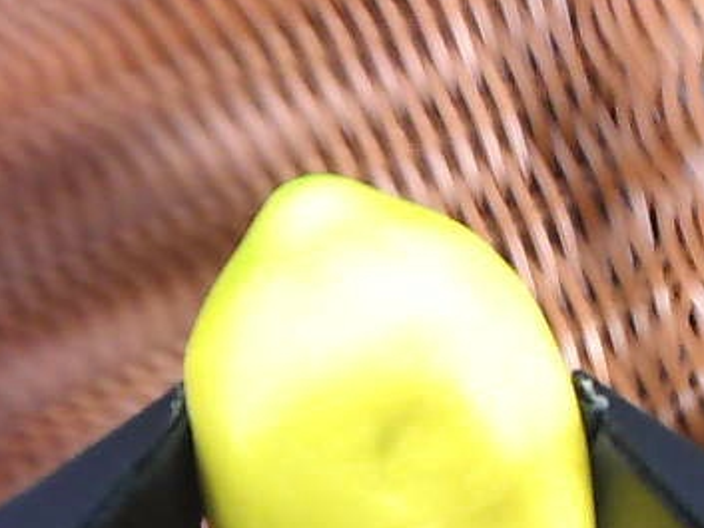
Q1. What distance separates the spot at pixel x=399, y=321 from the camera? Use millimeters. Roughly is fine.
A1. 106 mm.

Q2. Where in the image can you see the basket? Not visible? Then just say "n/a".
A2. x=535, y=40

